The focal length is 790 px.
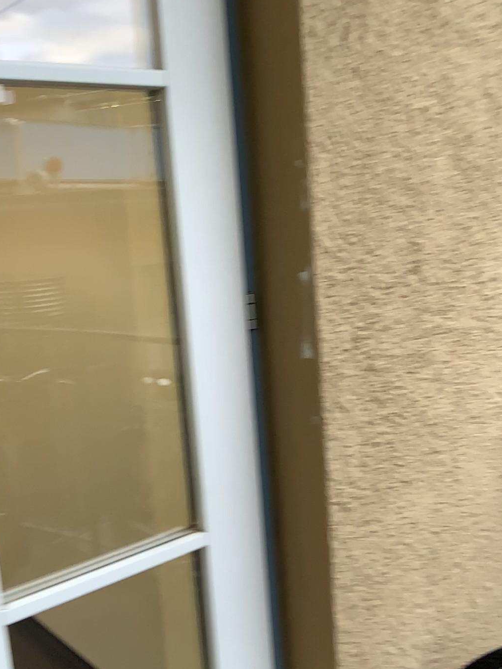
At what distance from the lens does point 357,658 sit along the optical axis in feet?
4.86

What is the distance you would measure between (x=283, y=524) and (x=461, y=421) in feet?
1.44

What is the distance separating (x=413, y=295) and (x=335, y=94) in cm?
40

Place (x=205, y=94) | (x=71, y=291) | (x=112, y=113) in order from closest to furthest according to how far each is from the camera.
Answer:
1. (x=205, y=94)
2. (x=112, y=113)
3. (x=71, y=291)

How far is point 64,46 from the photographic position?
208 centimetres

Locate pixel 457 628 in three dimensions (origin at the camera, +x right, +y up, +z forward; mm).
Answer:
(446, -636, 1686)

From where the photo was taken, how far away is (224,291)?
140 centimetres

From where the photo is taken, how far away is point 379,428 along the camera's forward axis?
1464 millimetres

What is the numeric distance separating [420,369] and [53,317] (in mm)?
1317

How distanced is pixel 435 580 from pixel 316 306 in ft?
2.22

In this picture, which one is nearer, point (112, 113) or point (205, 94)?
point (205, 94)

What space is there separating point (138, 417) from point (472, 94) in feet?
3.71

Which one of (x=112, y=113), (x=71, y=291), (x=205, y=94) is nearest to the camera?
(x=205, y=94)

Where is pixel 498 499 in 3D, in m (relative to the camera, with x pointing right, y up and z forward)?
(0.55, -0.37, 1.74)

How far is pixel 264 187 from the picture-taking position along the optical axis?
1.37 meters

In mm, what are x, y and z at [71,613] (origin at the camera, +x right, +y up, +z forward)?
(-609, -953, 2704)

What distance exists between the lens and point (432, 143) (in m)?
1.49

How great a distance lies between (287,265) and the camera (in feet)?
4.49

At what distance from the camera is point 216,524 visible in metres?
1.42

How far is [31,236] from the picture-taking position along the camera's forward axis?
8.12 feet

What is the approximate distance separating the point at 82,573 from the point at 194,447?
0.28 meters
